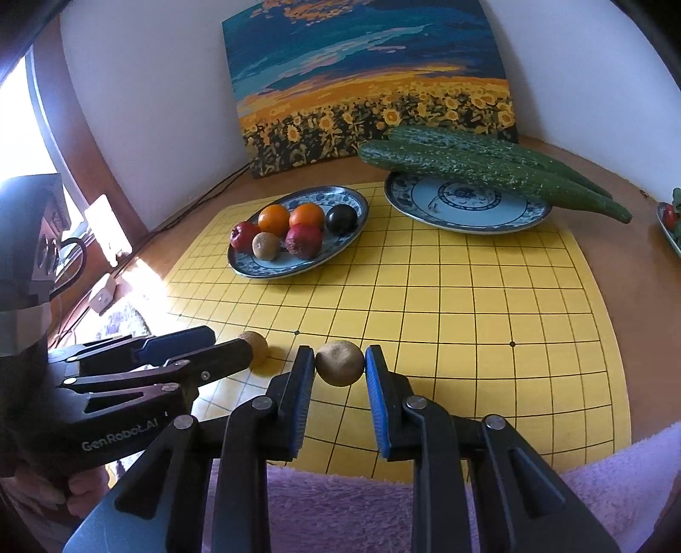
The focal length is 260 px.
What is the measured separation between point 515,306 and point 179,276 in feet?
1.136

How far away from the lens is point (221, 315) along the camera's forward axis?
0.212 m

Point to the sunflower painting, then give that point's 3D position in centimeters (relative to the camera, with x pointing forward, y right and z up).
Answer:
[375,85], at (33.2, 5.4, 32.5)

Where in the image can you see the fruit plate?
[353, 199]

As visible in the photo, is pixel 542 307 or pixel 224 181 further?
pixel 224 181

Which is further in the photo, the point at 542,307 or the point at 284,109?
the point at 284,109

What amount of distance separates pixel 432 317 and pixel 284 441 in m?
0.122

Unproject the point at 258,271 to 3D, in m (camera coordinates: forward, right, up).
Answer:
(0.227, -0.075, 0.013)

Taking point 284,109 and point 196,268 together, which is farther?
point 284,109

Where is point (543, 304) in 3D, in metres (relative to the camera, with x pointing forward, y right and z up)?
(0.137, 0.136, -0.012)

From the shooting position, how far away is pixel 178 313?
0.761 feet

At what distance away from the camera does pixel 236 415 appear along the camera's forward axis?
0.068 meters

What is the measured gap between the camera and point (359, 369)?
0.114 metres

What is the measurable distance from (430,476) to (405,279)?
0.494ft

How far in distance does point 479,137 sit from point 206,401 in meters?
0.341

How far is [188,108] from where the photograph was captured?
0.388m

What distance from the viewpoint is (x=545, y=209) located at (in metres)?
0.171

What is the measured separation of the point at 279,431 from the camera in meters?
0.068

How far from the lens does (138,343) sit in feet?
0.427
